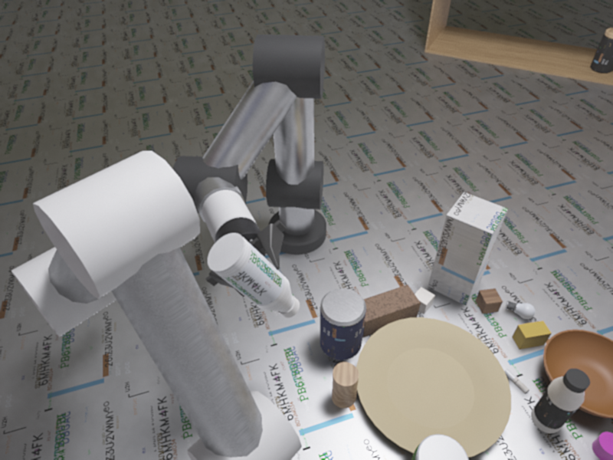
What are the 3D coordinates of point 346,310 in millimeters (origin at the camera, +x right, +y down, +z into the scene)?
(64, 128, 727)

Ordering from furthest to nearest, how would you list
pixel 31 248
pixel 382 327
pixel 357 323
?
pixel 31 248 > pixel 382 327 > pixel 357 323

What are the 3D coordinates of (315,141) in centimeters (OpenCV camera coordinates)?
(2.5, -24.7, 128.1)

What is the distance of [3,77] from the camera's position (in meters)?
1.603

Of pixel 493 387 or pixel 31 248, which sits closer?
pixel 493 387

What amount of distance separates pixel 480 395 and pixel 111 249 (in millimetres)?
623

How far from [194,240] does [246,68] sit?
2.831 feet

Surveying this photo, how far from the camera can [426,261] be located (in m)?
0.950

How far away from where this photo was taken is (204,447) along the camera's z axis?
0.505 metres

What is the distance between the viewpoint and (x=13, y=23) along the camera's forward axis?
1990mm

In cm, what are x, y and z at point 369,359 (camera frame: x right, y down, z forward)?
(10.6, 21.7, 77.0)

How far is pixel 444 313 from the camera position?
0.853 metres

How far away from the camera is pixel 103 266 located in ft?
1.149

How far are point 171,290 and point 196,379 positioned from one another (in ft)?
0.328

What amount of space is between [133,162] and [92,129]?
1099 millimetres

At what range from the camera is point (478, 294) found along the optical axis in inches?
33.75

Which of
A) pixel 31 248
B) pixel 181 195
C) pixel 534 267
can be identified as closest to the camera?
pixel 181 195

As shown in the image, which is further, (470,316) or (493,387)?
(470,316)

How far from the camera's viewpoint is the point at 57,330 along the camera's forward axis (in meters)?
0.504

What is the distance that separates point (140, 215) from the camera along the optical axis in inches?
14.31

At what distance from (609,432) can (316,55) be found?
701mm

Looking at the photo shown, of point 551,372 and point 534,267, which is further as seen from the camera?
point 534,267

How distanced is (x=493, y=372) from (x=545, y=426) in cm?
10.3
